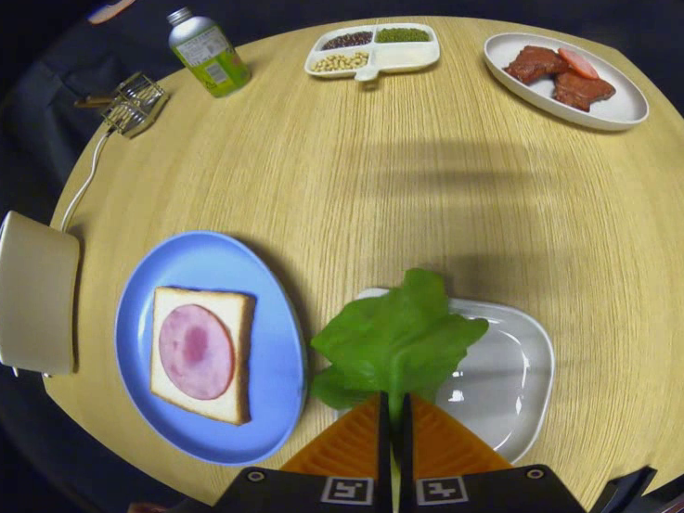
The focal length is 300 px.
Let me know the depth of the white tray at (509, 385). 16 cm.
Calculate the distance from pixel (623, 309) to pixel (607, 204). 10 cm.
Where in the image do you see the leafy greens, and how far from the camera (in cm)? (393, 339), 14 cm
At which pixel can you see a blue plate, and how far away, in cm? (212, 263), 24 cm
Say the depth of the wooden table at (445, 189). 22 cm.
